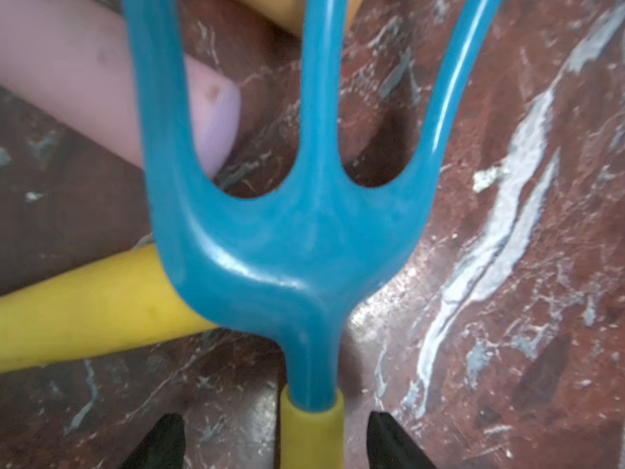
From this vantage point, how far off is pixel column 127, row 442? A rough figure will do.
97 mm

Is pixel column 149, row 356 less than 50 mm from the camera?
no

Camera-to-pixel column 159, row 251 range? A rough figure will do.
60 mm

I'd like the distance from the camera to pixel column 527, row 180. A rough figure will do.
104 mm

